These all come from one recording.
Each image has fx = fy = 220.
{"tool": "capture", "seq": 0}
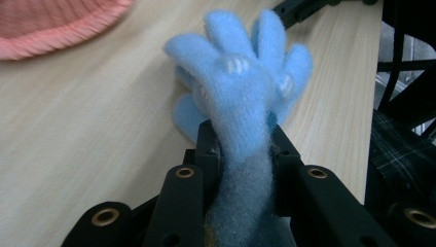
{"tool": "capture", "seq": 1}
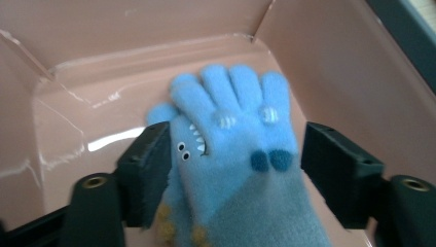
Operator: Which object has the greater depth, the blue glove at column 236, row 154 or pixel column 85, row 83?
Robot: Pixel column 85, row 83
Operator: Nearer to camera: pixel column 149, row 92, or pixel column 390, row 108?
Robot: Pixel column 390, row 108
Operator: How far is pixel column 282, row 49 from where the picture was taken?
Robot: 18.1 cm
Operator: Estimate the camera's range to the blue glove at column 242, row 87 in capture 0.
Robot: 8.6 cm
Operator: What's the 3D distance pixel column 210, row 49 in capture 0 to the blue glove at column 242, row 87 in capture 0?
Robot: 2.3 cm
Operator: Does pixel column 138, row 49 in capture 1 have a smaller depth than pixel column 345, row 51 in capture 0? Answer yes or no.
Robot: Yes
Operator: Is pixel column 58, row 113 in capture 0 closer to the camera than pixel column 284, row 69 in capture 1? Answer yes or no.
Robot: Yes
